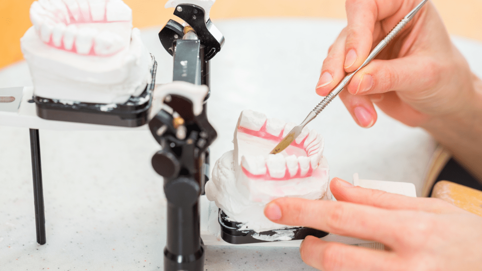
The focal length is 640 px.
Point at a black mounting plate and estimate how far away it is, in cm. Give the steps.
Pixel: (262, 237)
Opposite edges: (221, 230), (327, 235)
Apparent span = √((327 - 221)² + (235 - 230)²) = 106 px
True span ≈ 6.1 cm
Distance = focal length × true span / apparent span = 640 × 6.1 / 106 = 36.8 cm
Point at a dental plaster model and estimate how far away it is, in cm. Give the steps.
Pixel: (267, 170)
Opposite edges: (211, 200), (322, 139)
Apparent span = √((322 - 211)² + (200 - 139)²) = 127 px
True span ≈ 7.1 cm
Distance = focal length × true span / apparent span = 640 × 7.1 / 127 = 35.8 cm
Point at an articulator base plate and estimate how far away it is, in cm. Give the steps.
Pixel: (101, 110)
Opposite edges: (37, 114), (150, 105)
Apparent span = √((150 - 37)² + (114 - 105)²) = 113 px
True span ≈ 5.7 cm
Distance = focal length × true span / apparent span = 640 × 5.7 / 113 = 32.3 cm
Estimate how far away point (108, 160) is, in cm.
48.3
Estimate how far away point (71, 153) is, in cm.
48.7
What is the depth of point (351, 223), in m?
0.336
